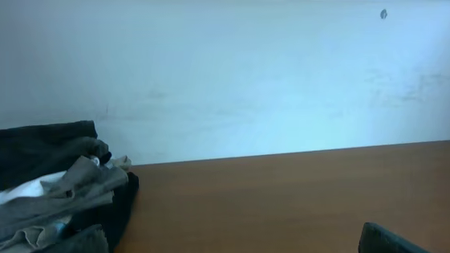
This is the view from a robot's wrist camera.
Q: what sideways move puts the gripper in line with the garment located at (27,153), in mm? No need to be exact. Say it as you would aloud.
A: two hundred ninety-seven millimetres to the left
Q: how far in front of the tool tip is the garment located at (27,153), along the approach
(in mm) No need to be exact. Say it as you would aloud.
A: two hundred fifty-four millimetres
